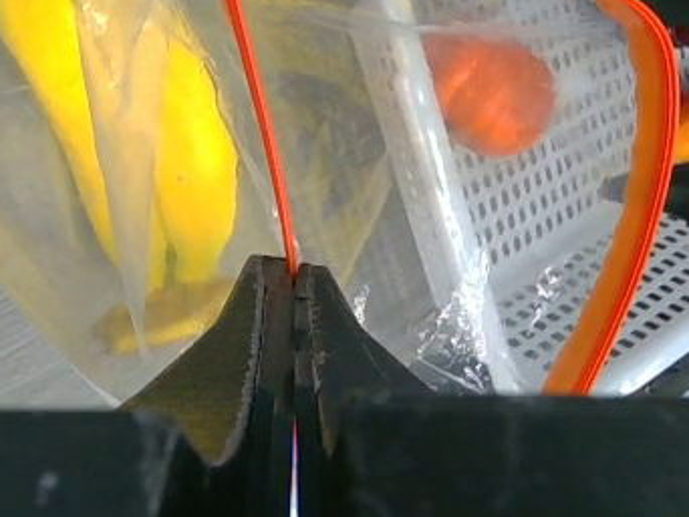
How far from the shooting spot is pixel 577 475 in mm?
34

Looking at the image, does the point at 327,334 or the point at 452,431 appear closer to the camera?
the point at 452,431

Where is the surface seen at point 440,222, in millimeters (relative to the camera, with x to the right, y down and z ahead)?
(41, -16, 348)

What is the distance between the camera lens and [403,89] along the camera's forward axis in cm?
32.6

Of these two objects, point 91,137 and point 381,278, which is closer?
point 91,137

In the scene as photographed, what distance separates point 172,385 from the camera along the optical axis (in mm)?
87

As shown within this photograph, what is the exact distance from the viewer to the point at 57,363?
14.91 inches

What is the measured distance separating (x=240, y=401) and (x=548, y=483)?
2.07 inches

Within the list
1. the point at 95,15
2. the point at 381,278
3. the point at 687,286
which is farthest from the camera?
the point at 687,286

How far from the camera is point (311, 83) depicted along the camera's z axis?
14.07 inches

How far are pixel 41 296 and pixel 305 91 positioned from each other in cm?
15.6

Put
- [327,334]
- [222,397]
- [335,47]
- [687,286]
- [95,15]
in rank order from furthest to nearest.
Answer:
[687,286] → [335,47] → [95,15] → [327,334] → [222,397]

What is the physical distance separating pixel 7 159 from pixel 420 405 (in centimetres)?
34.9

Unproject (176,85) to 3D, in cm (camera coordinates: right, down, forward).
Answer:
(-7.1, -7.3, 32.7)

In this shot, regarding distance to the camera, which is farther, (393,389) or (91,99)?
(91,99)

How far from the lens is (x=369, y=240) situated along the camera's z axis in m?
0.375

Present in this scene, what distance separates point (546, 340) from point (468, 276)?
117 mm

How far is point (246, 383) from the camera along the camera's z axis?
88 mm

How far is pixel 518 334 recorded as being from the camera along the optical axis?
0.459 metres

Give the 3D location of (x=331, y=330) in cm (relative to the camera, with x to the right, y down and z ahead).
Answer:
(-0.2, 0.9, 10.6)

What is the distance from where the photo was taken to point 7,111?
34.1 centimetres

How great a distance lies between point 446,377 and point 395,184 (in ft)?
0.326

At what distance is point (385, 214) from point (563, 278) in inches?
6.91
